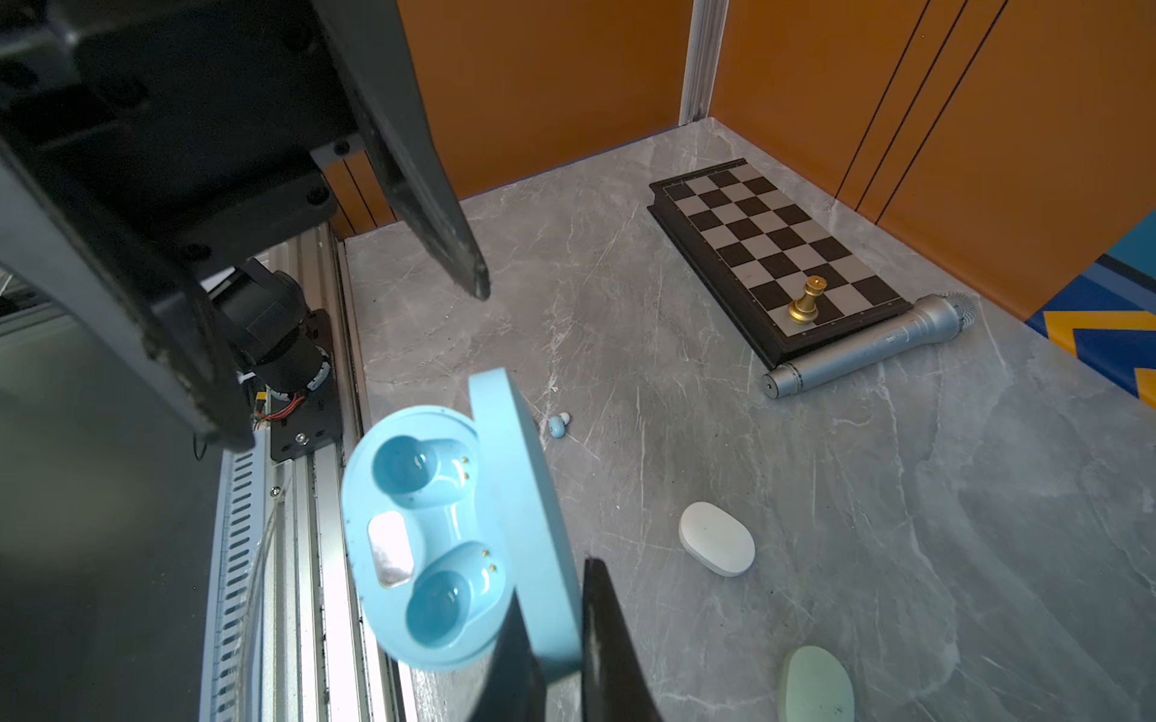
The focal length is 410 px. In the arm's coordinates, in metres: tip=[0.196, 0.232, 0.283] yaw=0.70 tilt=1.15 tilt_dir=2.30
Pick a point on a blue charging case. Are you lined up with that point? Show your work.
Blue charging case: at (455, 530)
Spot straight below the gripper: (560, 580)
Error right in the picture ≈ -0.026 m
Error up in the picture ≈ 0.011 m
Picture right, in the arm's axes = (cos(yaw), sin(yaw)) = (cos(0.70), sin(0.70)) = (0.765, 0.644)
Picture up, in the arm's axes = (-sin(yaw), cos(yaw)) = (-0.644, 0.765)
Move = error right × picture right + error up × picture up = -0.026 × (0.765, 0.644) + 0.011 × (-0.644, 0.765) = (-0.027, -0.008) m
New position = tip + move = (0.196, 0.232) + (-0.027, -0.008) = (0.169, 0.224) m
Length of the move = √((-0.027)² + (-0.008)²) = 0.028 m
Lined up (within 0.02 m)? 0.028 ≥ 0.02, so no
